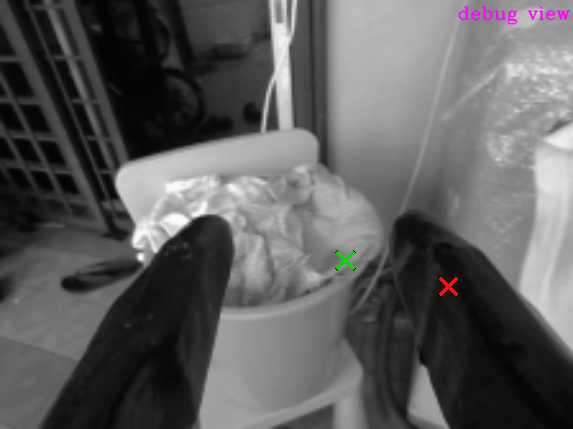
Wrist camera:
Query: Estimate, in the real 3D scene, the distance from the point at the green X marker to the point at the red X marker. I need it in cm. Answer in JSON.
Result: {"answer_cm": 40.1}
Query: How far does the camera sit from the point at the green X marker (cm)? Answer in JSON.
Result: {"answer_cm": 46.6}
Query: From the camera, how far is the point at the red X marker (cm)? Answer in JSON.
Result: {"answer_cm": 6.9}
